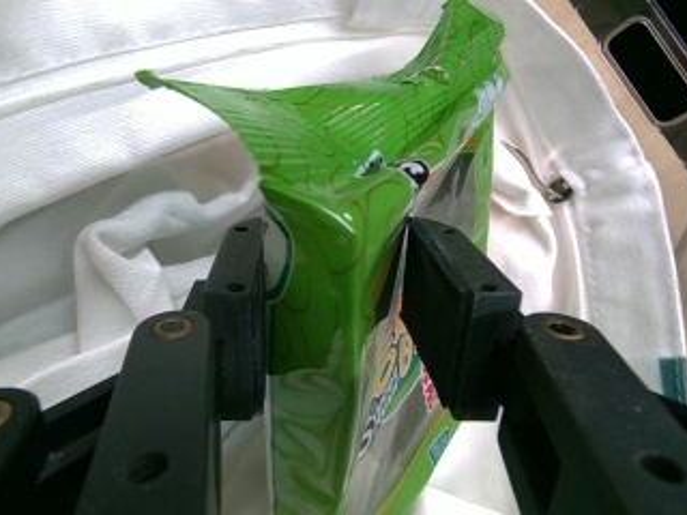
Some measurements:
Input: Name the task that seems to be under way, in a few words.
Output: Moving a packet into or out of a bag.
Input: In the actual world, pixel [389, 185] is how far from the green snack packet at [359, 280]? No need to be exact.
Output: 2 cm
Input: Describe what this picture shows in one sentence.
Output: A black two-jawed gripper holds a shiny green packet over white fabric that looks like an open bag.
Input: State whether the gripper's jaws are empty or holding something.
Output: The jaws are holding something.
